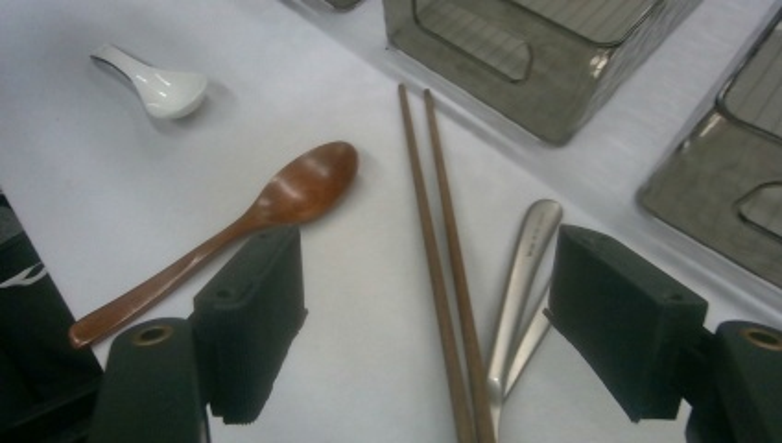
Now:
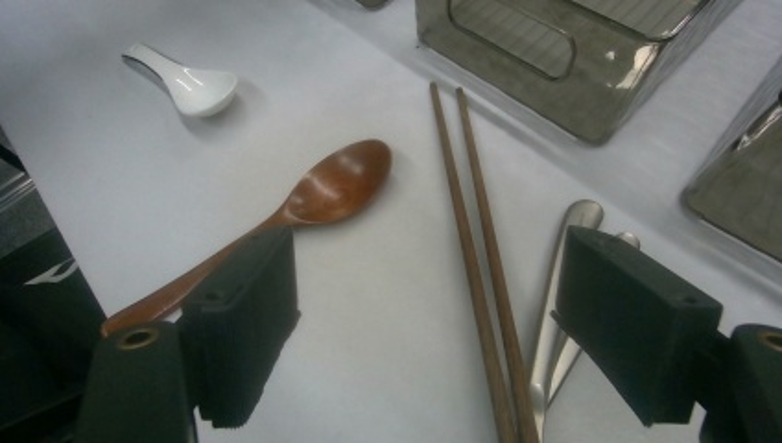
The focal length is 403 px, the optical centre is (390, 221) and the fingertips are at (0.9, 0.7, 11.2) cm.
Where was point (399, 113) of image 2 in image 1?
[367, 115]
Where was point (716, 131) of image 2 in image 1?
[671, 132]
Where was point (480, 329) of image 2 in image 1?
[441, 326]
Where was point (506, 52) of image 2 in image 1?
[470, 56]
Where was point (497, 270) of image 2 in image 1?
[458, 268]
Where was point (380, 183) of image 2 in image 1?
[348, 184]
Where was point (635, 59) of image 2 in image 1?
[587, 64]
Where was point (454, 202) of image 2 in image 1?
[419, 202]
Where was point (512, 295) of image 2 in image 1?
[472, 293]
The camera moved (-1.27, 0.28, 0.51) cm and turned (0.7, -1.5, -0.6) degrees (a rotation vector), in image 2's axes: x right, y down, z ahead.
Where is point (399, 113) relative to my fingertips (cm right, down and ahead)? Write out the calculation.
Match in image 1: (367, 115)
Lens distortion: small
Corrected for the turn = (367, 115) rotated by (-0.7, 1.5, 0.6) degrees = (379, 120)
Shift in x = 379 − 399 = -20 px
Pixels from centre = 379 − 390 = -11 px
Depth = (focal length × move right − pixels from centre × move ahead) ÷ shift = (403 × (-1.27) − (-11) × 0.51) ÷ (-20) = (-511.81 − (-5.61)) ÷ (-20) = -506.2 ÷ (-20) = 25.3 cm
Right of the camera = (x − centre x) × depth ÷ focal length = (399 − 390) × 25.3 ÷ 403 = 0.6 cm
Down from the camera = (y − centre y) × depth ÷ focal length = (113 − 221) × 25.3 ÷ 403 = -6.8 cm
Offset = (right, down, depth) − fingertips = (0.6, -6.8, 25.3) − (0.9, 0.7, 11.2) = (-0.3, -7.5, 14.1) cm
Between the fingers? no
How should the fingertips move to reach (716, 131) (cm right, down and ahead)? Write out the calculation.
Match in image 1: (671, 132)
Lens distortion: small
Corrected for the turn = (671, 132) rotated by (-0.7, 1.5, 0.6) degrees = (687, 139)
Shift in x = 687 − 716 = -29 px
Pixels from centre = 687 − 390 = 297 px
Depth = (focal length × move right − pixels from centre × move ahead) ÷ shift = (403 × (-1.27) − 297 × 0.51) ÷ (-29) = (-511.81 − 151.47) ÷ (-29) = -663.28 ÷ (-29) = 22.9 cm
Right of the camera ≈ 18.8 cm
Down from the camera ≈ -5.2 cm
Offset = (right, down, depth) − fingertips = (18.8, -5.2, 22.9) − (0.9, 0.7, 11.2) = (17.9, -5.9, 11.7) cm
Between the fingers? no
